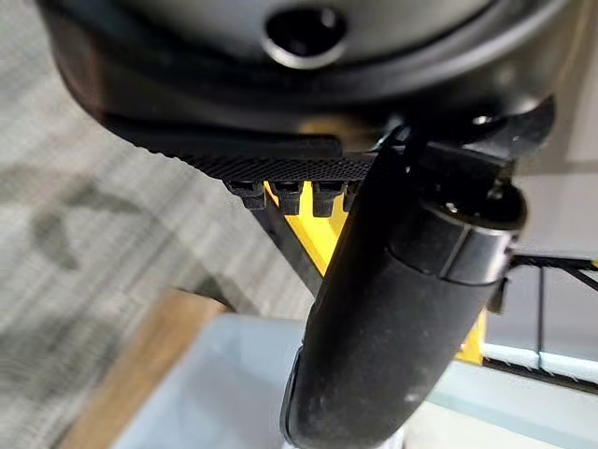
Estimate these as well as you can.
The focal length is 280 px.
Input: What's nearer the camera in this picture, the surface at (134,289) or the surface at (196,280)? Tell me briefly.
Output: I'd say the surface at (134,289).
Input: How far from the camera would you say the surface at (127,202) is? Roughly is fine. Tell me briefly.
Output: I'd say 59cm.
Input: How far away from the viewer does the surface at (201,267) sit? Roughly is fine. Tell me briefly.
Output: It's 74cm away.
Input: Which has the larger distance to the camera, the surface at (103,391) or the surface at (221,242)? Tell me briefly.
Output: The surface at (221,242), it's more distant.
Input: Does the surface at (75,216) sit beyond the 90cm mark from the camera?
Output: No.
